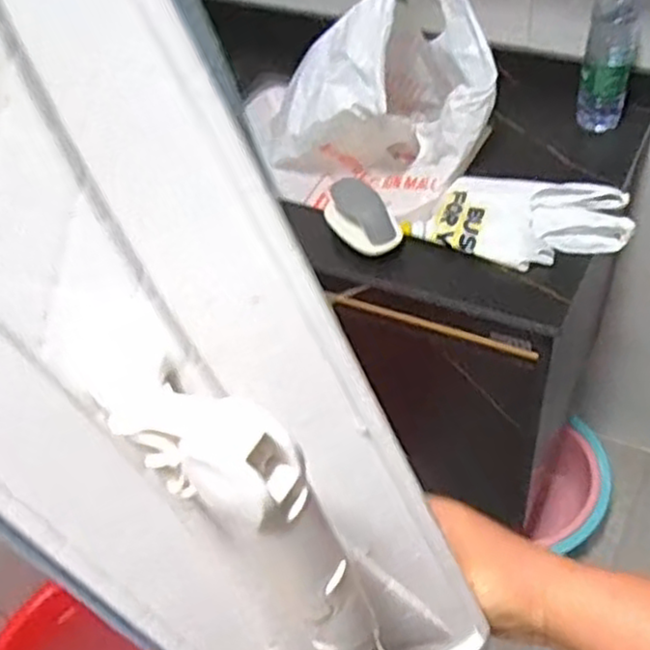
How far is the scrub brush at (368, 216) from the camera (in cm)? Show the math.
Opposite edges: (334, 182), (387, 253)
Physical span parallel to the image plane ≈ 10.4 cm
Apparent span = sqrt((387 - 334)^2 + (253 - 182)^2) = 89 px
Focal length ≈ 740 px
Distance = focal length * physical span / apparent span = 740 * 10.4 / 89 = 86.5 cm
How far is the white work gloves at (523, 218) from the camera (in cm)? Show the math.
Opposite edges: (426, 220), (633, 233)
Physical span parallel to the image plane ≈ 24.7 cm
Apparent span = sqrt((633 - 426)^2 + (233 - 220)^2) = 207 px
Distance = focal length * physical span / apparent span = 740 * 24.7 / 207 = 88.3 cm
